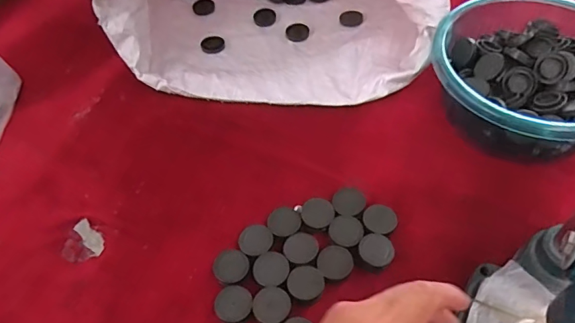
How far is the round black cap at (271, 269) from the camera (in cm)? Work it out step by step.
Endpoints: (252, 269), (290, 269)
True size ≈ 3.5 cm
Apparent size = 290 − 252 = 38 px
Focal length ≈ 460 px
Depth = focal length × true size / apparent size = 460 × 3.5 / 38 = 42.4 cm
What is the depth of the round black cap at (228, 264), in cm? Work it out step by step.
Endpoints: (212, 266), (249, 266)
True size ≈ 3.5 cm
Apparent size = 249 − 212 = 37 px
Depth = focal length × true size / apparent size = 460 × 3.5 / 37 = 43.5 cm
